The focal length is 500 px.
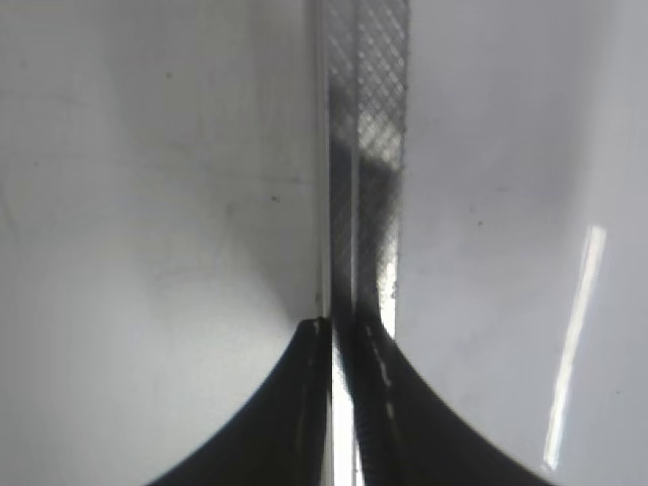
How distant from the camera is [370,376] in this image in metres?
0.092

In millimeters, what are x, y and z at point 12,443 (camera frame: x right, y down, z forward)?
(-83, 58, 134)

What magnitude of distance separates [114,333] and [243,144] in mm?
59

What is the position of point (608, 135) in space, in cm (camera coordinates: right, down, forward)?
(6.5, -2.1, 11.6)

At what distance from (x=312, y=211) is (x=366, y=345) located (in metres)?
0.031

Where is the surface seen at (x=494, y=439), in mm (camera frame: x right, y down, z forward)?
(50, 63, 148)

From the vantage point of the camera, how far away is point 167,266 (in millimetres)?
117

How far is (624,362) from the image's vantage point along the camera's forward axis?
143 mm

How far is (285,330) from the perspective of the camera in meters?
0.126

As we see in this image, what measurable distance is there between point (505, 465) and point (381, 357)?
0.035 metres

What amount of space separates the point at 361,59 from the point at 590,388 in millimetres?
113

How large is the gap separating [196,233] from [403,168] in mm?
48

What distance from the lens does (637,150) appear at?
0.120m

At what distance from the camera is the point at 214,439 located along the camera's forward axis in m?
0.072

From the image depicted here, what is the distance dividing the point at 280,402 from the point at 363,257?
38 mm

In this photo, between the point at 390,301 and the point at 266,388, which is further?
the point at 390,301

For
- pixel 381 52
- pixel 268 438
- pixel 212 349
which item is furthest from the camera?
pixel 212 349

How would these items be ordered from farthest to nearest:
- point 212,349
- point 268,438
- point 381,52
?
point 212,349 > point 381,52 > point 268,438

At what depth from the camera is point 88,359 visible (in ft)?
0.410

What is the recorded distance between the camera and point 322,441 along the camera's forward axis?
0.104 metres

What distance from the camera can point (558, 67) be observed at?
4.24 inches

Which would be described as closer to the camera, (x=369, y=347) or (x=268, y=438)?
(x=268, y=438)
